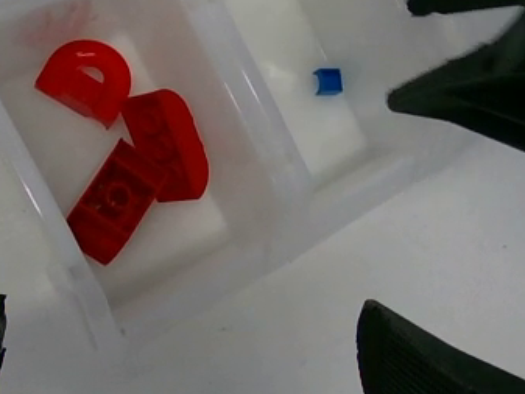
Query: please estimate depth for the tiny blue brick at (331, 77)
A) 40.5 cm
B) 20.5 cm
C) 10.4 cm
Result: A) 40.5 cm
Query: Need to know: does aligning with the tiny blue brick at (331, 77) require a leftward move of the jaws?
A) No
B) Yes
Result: A) No
